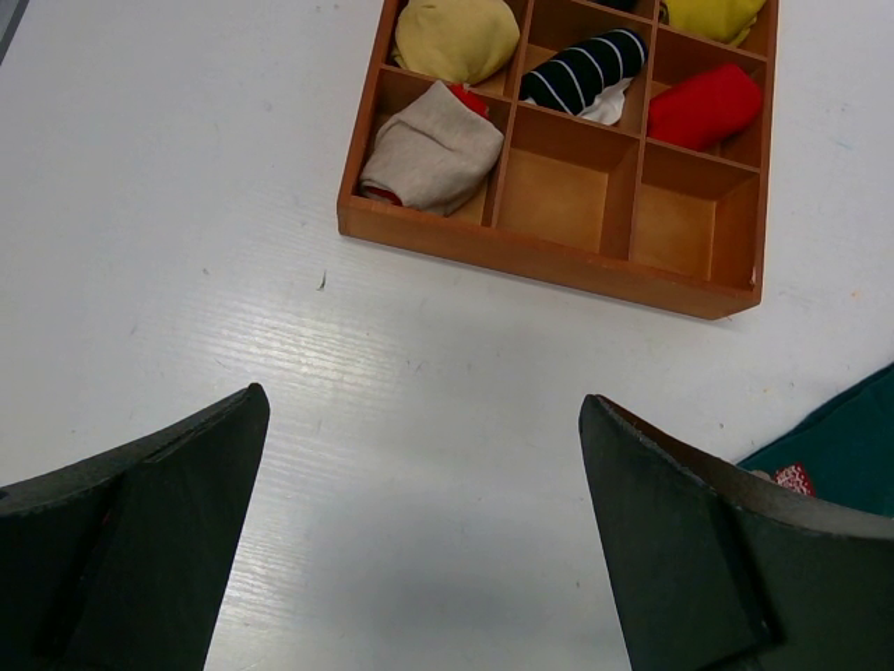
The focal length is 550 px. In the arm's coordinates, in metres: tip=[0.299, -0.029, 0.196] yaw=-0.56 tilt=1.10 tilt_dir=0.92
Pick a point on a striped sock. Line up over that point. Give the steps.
Striped sock: at (566, 83)
Going straight down, the gripper lands at: (378, 432)
Error right in the picture ~ 0.104 m
Error up in the picture ~ 0.216 m
Picture right, in the arm's axes = (cos(yaw), sin(yaw)) = (cos(-0.56), sin(-0.56)) = (0.847, -0.531)
Picture up, in the arm's axes = (-sin(yaw), cos(yaw)) = (0.531, 0.847)
Move = error right * picture right + error up * picture up = 0.104 * (0.847, -0.531) + 0.216 * (0.531, 0.847) = (0.203, 0.128) m
New position = tip + move = (0.299, -0.029) + (0.203, 0.128) = (0.502, 0.099) m
Length of the move = sqrt(0.203**2 + 0.128**2) = 0.240 m
Lined up before the move (within 0.02 m)? 0.240 >= 0.02, so no
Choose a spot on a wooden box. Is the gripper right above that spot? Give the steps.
Wooden box: at (622, 210)
Going straight down, the gripper lands at: (378, 432)
Error right in the picture ~ 0.145 m
Error up in the picture ~ 0.141 m
Picture right, in the arm's axes = (cos(yaw), sin(yaw)) = (cos(-0.56), sin(-0.56)) = (0.847, -0.531)
Picture up, in the arm's axes = (-sin(yaw), cos(yaw)) = (0.531, 0.847)
Move = error right * picture right + error up * picture up = 0.145 * (0.847, -0.531) + 0.141 * (0.531, 0.847) = (0.198, 0.042) m
New position = tip + move = (0.299, -0.029) + (0.198, 0.042) = (0.497, 0.013) m
Length of the move = sqrt(0.198**2 + 0.042**2) = 0.202 m
Lined up (within 0.02 m)? 0.202 >= 0.02, so no
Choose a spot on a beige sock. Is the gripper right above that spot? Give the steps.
Beige sock: at (436, 150)
Going straight down, the gripper lands at: (378, 432)
Error right in the picture ~ 0.023 m
Error up in the picture ~ 0.159 m
Picture right, in the arm's axes = (cos(yaw), sin(yaw)) = (cos(-0.56), sin(-0.56)) = (0.847, -0.531)
Picture up, in the arm's axes = (-sin(yaw), cos(yaw)) = (0.531, 0.847)
Move = error right * picture right + error up * picture up = 0.023 * (0.847, -0.531) + 0.159 * (0.531, 0.847) = (0.104, 0.122) m
New position = tip + move = (0.299, -0.029) + (0.104, 0.122) = (0.403, 0.093) m
Length of the move = sqrt(0.104**2 + 0.122**2) = 0.160 m
Lined up (within 0.02 m)? 0.160 >= 0.02, so no
